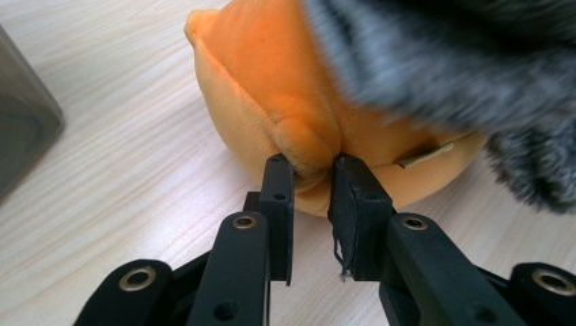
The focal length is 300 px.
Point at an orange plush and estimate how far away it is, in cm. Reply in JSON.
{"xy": [280, 112], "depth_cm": 9.8}
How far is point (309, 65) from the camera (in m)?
0.101
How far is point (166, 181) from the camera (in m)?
0.178
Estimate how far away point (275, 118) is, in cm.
9.9
